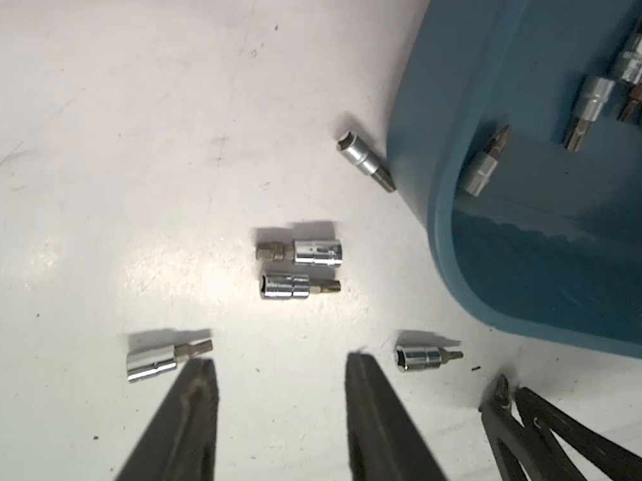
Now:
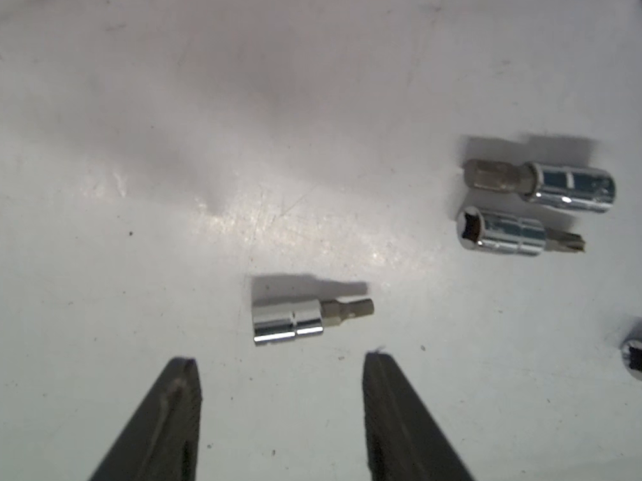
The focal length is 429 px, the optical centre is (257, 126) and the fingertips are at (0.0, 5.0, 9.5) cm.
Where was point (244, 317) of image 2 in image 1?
[122, 364]
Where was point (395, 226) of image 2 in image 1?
[220, 289]
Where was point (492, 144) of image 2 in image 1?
[271, 231]
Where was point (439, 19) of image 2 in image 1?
[221, 164]
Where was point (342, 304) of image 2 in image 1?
[190, 345]
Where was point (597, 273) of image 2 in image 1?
[362, 303]
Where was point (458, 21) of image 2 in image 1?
[233, 164]
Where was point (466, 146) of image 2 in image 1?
[255, 233]
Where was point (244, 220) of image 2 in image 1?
[116, 297]
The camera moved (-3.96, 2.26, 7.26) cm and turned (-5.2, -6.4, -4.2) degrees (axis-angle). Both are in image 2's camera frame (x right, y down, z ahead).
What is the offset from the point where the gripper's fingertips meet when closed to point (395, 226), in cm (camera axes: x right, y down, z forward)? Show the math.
Same point in image 1: (220, 289)
Lens distortion: small
With the camera's turn undone = (220, 289) rotated by (5.2, 6.4, 4.2) degrees = (258, 244)
Parallax in x = 258 - 395 = -137 px
Pixels from centre = 258 - 257 = 1 px
Depth = (focal length * move right - pixels from centre * move ahead) / parallax = (429 * (-3.96) - 1 * 7.26) / (-137) = (-1698.84 - 7.26) / (-137) = -1706.1 / (-137) = 12.5 cm
Right of the camera ≈ 4.0 cm
Down from the camera ≈ 2.7 cm
From the fingertips = (right, down, depth) - fingertips = (4.0, 2.7, 12.5) - (0.0, 5.0, 9.5) = (4.0, -2.3, 3.0) cm
Would closing now pinch that exact spot? no
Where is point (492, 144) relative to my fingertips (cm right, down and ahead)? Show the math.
Same point in image 1: (271, 231)
Lens distortion: small
With the camera's turn undone = (271, 231) rotated by (5.2, 6.4, 4.2) degrees = (312, 194)
Parallax in x = 312 - 492 = -180 px
Pixels from centre = 312 - 257 = 55 px
Depth = (focal length * move right - pixels from centre * move ahead) / parallax = (429 * (-3.96) - 55 * 7.26) / (-180) = (-1698.84 - 399.3) / (-180) = -2098.14 / (-180) = 11.7 cm
Right of the camera = (x - centre x) * depth / focal length = (492 - 257) * 11.7 / 429 = 6.4 cm
Down from the camera = (y - centre y) * depth / focal length = (144 - 126) * 11.7 / 429 = 0.5 cm
From the fingertips = (right, down, depth) - fingertips = (6.4, 0.5, 11.7) - (0.0, 5.0, 9.5) = (6.4, -4.5, 2.2) cm
Would closing now pinch that exact spot? no
